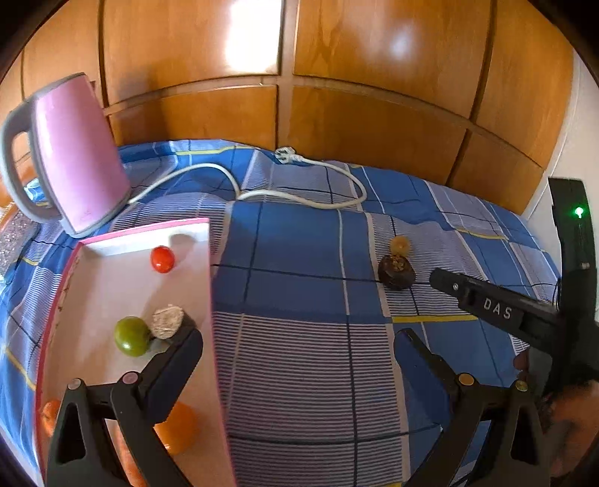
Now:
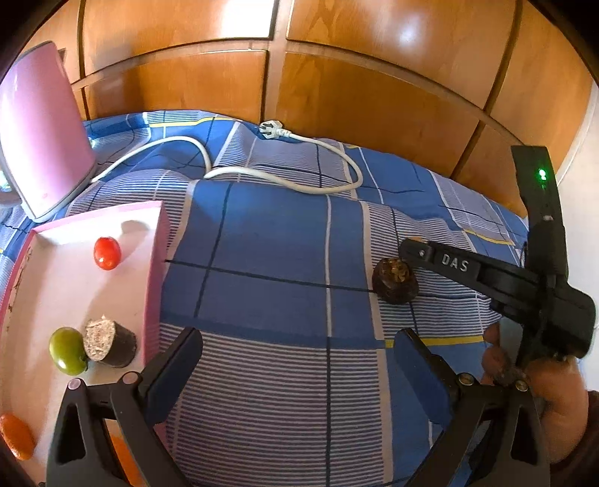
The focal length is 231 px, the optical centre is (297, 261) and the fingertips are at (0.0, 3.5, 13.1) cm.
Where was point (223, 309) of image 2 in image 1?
[264, 299]
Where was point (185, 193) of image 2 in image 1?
[224, 212]
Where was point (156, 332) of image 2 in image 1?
[213, 318]
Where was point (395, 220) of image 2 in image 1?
[394, 226]
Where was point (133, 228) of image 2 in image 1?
[182, 240]
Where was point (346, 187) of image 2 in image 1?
[353, 201]
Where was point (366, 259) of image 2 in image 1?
[372, 258]
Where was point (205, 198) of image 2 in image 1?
[242, 216]
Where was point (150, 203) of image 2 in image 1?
[198, 219]
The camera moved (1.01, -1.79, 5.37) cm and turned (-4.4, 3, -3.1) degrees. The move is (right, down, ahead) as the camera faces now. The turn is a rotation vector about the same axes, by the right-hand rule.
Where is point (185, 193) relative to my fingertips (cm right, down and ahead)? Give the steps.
Match in image 1: (224, 212)
Lens distortion: too large to triangulate
Depth ≈ 19.1 cm
Right of the camera ≈ -10.5 cm
Down from the camera ≈ -6.3 cm
Offset = (right, down, depth) - fingertips = (-10.5, -6.3, 19.1) - (0.0, 3.5, 13.1) = (-10.5, -9.8, 6.0) cm
Would closing now pinch that exact spot? no
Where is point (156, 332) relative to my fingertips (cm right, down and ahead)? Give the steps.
Match in image 1: (213, 318)
Lens distortion: too large to triangulate
Depth ≈ 12.4 cm
Right of the camera ≈ -9.1 cm
Down from the camera ≈ 4.6 cm
Offset = (right, down, depth) - fingertips = (-9.1, 4.6, 12.4) - (0.0, 3.5, 13.1) = (-9.1, 1.1, -0.7) cm
Would closing now pinch that exact spot? no
